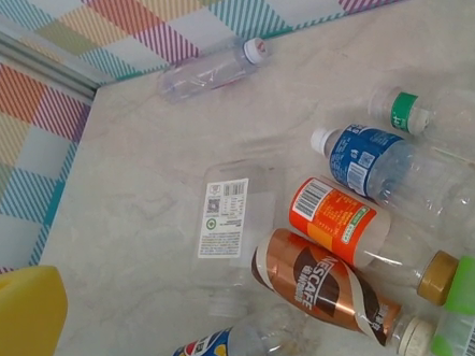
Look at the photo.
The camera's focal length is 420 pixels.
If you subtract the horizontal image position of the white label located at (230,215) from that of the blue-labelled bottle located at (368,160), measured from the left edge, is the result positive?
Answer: yes
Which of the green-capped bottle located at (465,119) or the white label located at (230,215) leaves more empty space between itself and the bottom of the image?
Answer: the green-capped bottle
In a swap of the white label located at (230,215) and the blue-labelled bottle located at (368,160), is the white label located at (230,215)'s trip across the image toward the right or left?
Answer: right
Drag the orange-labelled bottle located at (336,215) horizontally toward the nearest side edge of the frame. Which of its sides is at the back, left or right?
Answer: left
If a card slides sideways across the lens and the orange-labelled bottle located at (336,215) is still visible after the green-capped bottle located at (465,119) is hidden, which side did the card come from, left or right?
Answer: right
